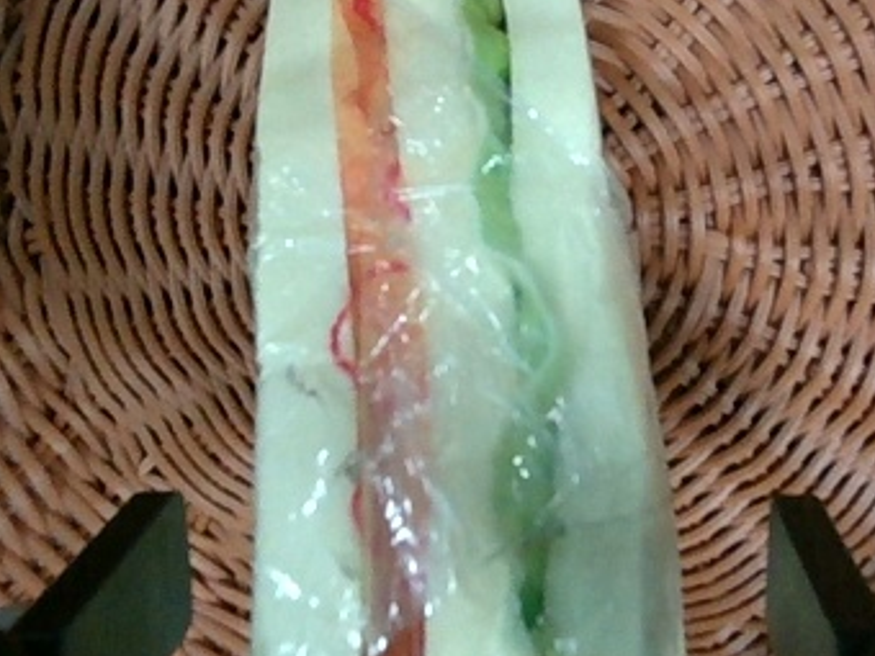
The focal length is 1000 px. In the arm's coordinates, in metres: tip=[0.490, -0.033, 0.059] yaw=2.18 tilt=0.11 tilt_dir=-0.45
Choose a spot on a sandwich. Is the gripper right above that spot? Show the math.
Sandwich: at (438, 407)
Spot straight below the gripper: (521, 397)
Offset right in the image ≈ 0.001 m
Offset up in the image ≈ 0.036 m
Image right, in the arm's axes = (cos(yaw), sin(yaw)) = (cos(2.18), sin(2.18)) = (-0.572, 0.820)
Image up, in the arm's axes = (-sin(yaw), cos(yaw)) = (-0.820, -0.572)
Move = offset right × image right + offset up × image up = 0.001 × (-0.572, 0.820) + 0.036 × (-0.820, -0.572) = (-0.030, -0.020) m
Goal = tip + move = (0.490, -0.033) + (-0.030, -0.020) = (0.460, -0.053) m
Length of the move = √((-0.030)² + (-0.020)²) = 0.036 m
Lined up (within 0.02 m)? 0.036 ≥ 0.02, so no
